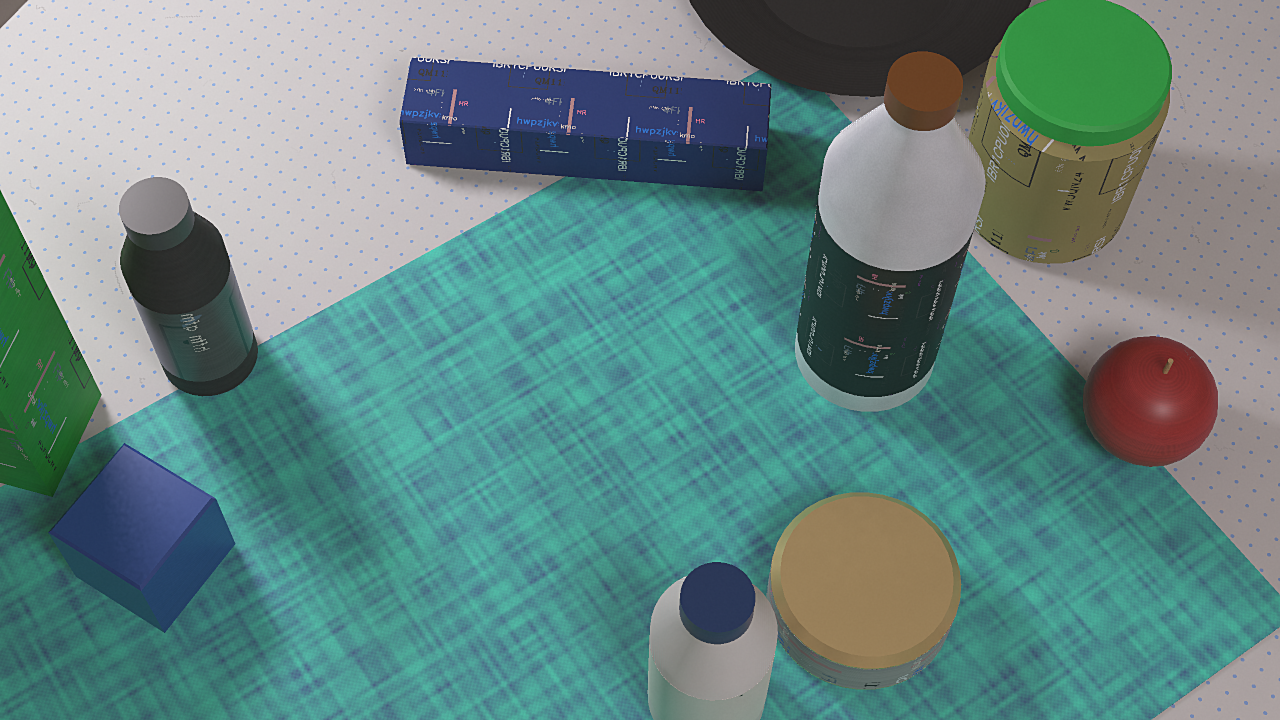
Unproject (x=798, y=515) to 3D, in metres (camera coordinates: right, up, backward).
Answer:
(0.072, -0.071, -0.866)

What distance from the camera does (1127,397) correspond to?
87.5 cm

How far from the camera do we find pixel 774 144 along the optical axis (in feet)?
3.302

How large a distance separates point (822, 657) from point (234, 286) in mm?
318

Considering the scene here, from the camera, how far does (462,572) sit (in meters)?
0.885

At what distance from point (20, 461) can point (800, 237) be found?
396mm

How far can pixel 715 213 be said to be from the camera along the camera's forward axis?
3.230ft

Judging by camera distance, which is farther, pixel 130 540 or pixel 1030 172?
pixel 1030 172

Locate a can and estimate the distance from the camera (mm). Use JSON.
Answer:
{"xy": [863, 590], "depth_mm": 845}

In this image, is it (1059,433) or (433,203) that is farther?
(433,203)

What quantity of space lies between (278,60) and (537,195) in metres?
0.167

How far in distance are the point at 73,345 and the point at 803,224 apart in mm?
365

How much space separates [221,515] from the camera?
86.0 cm

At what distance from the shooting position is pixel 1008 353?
3.101 feet

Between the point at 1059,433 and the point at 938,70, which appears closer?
the point at 938,70

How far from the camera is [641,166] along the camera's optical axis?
98.0 centimetres

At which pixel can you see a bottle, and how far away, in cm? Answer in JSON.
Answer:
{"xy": [889, 241], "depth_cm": 79.8}

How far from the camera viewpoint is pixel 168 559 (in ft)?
2.734

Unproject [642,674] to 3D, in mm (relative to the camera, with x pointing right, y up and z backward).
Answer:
(1, -142, -861)
